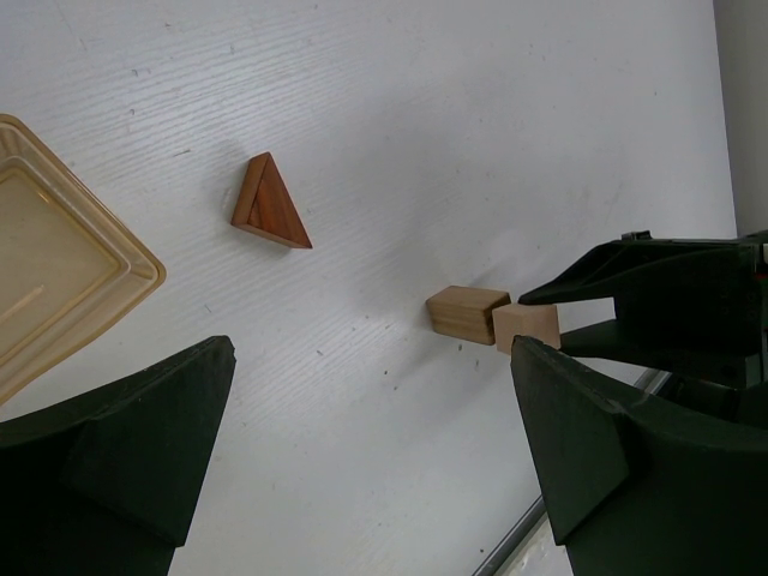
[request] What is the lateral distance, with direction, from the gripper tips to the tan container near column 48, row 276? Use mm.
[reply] The lateral shift required before the jaws line up with the tan container near column 48, row 276 is 159 mm left.
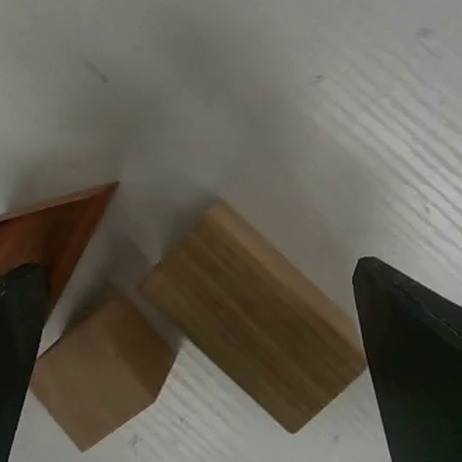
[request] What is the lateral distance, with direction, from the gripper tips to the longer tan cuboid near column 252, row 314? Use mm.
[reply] The lateral shift required before the jaws line up with the longer tan cuboid near column 252, row 314 is 14 mm right.
